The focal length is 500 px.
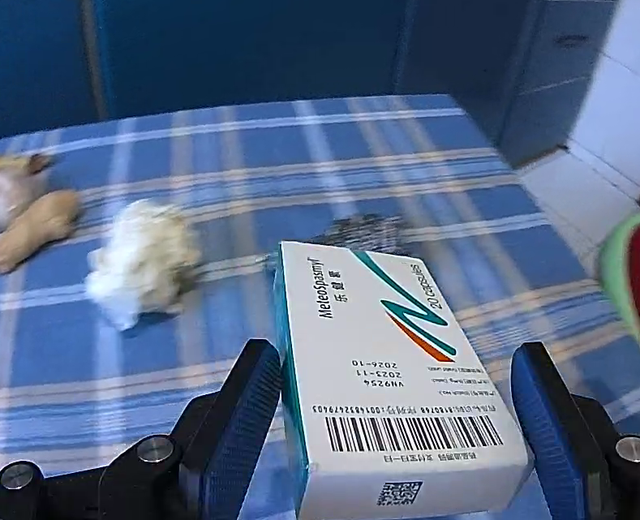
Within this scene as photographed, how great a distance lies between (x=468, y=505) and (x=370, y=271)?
74 millimetres

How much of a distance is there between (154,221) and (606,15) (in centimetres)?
127.9

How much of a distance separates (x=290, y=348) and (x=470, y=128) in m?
0.365

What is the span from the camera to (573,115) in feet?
4.205

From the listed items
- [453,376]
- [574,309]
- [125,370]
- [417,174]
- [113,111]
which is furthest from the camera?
[113,111]

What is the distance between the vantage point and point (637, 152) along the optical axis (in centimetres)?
119.1

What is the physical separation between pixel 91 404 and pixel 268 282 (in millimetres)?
122

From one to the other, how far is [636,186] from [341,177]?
4.140ft

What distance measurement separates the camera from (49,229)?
29.1cm

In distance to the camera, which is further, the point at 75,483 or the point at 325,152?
the point at 325,152

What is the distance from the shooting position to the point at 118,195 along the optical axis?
331 mm

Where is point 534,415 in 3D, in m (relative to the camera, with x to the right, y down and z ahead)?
(0.043, 0.033, 0.094)

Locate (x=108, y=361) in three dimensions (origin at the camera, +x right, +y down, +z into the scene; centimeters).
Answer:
(-11.4, 5.4, 24.7)

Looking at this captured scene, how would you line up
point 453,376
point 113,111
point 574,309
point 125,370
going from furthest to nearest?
point 113,111, point 574,309, point 125,370, point 453,376

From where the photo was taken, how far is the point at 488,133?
3.517 feet

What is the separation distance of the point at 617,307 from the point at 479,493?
0.258m

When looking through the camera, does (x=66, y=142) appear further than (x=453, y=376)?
Yes

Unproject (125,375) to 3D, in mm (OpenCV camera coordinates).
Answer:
(-102, 60, 242)

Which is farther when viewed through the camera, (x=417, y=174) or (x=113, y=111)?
(x=113, y=111)

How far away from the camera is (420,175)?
367 millimetres

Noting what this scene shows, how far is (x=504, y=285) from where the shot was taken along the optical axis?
29.3cm

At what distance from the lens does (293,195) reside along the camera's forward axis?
1.114 ft

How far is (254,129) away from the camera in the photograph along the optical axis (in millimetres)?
396
